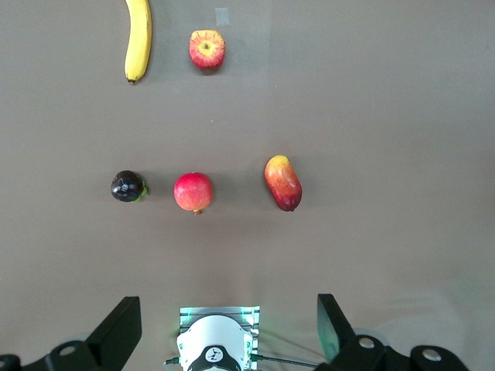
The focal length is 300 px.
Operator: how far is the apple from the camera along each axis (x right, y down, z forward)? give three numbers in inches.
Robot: (-2.9, -9.4, 20.3)
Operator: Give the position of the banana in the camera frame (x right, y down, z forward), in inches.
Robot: (-7.6, -10.4, 20.7)
